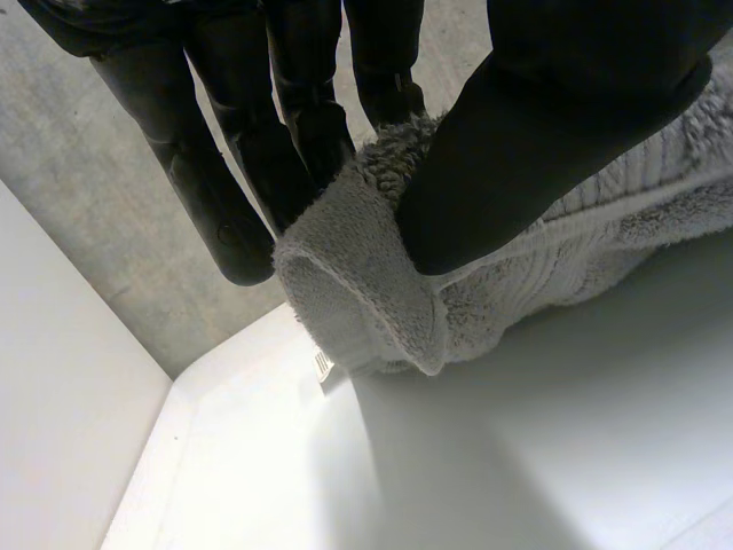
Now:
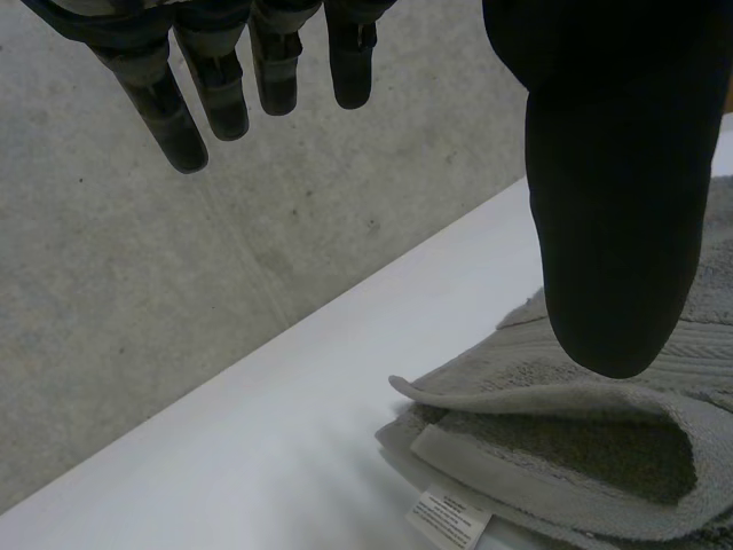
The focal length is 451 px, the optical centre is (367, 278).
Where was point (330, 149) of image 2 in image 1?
out of view
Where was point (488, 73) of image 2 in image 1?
out of view
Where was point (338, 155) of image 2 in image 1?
out of view
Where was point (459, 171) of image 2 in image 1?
out of view
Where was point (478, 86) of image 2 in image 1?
out of view
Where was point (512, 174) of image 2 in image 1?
out of view
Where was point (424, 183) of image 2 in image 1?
out of view
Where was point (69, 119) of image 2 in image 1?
out of view
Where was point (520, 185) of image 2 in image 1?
out of view
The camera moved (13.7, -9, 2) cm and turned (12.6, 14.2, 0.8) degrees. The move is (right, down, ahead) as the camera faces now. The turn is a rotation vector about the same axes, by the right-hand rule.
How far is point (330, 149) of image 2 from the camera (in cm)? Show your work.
Match in image 1: out of view, so can't triangulate
Depth ≈ 72.9 cm
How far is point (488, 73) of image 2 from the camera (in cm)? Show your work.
Match in image 1: out of view, so can't triangulate
Depth ≈ 86.8 cm
